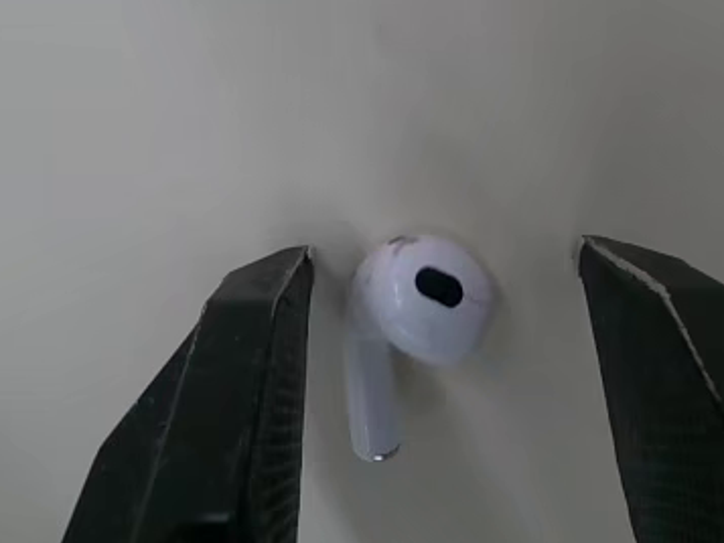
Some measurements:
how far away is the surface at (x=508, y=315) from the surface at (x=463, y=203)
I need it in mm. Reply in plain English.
It's about 16 millimetres.

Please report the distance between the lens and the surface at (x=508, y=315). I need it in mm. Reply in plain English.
Estimated at 103 millimetres.

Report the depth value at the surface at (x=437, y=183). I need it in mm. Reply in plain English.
It's 99 millimetres away.

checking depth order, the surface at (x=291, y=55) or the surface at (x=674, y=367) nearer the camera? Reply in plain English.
The surface at (x=674, y=367) is the nearer one.

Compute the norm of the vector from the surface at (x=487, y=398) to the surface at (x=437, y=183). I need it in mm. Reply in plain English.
That's roughly 29 millimetres.

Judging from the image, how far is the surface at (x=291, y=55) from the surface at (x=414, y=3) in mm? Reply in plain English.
Close to 16 millimetres.

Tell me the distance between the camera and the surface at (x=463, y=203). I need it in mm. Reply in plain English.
About 99 millimetres.

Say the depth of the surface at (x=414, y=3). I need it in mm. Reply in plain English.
About 92 millimetres from the camera.

